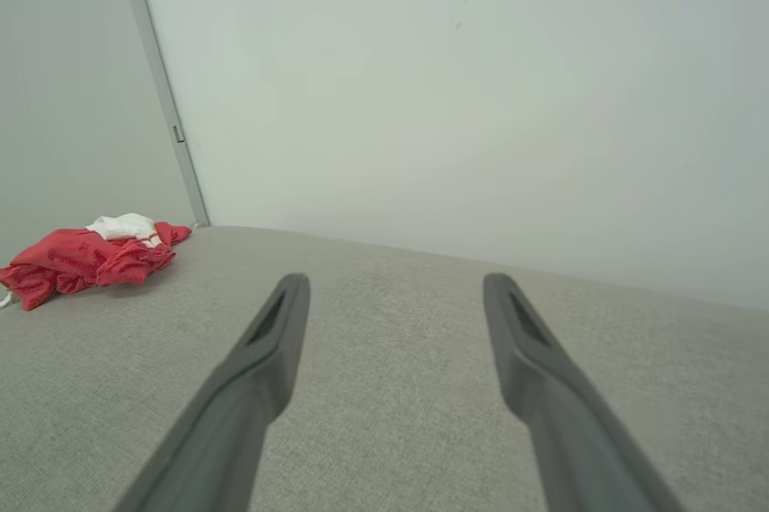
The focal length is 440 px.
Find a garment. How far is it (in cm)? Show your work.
Location: (71, 262)
Edge pixels: (83, 229), (96, 285)
Span in the image = √((96 − 83)² + (285 − 229)²) = 57 px
Actual span ≈ 6.2 cm
Depth = focal length × actual span ÷ span in the image = 440 × 6.2 ÷ 57 = 47.9 cm
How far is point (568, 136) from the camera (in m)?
0.569
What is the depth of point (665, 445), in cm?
24.4
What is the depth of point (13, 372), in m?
0.367
